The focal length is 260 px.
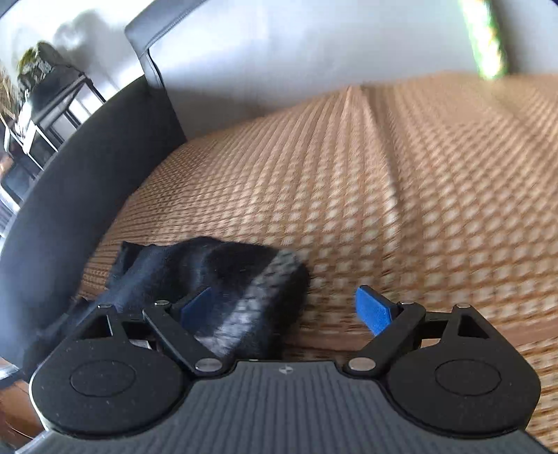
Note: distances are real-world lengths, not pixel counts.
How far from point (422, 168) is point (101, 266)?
1.897 ft

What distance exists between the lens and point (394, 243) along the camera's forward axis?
219 mm

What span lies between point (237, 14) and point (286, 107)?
0.26 meters

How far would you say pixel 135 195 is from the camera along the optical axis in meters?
0.58

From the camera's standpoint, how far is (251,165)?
0.42 m

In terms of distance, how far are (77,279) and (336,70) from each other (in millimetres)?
717

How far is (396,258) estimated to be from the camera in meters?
0.21

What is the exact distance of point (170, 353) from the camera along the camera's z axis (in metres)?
0.06

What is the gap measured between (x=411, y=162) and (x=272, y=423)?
309 millimetres

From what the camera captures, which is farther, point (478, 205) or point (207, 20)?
point (207, 20)

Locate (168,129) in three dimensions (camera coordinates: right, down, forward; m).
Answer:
(-0.331, -0.283, 0.663)

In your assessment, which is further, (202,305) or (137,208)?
(137,208)

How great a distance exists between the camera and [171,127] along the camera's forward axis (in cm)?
67.1

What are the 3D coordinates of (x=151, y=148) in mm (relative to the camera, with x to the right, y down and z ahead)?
(-360, -214, 627)

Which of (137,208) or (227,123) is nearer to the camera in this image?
(137,208)

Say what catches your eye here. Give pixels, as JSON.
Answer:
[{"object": "green can", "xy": [485, 38]}]

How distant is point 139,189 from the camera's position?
59.3 cm

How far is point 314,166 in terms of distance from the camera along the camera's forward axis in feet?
1.12
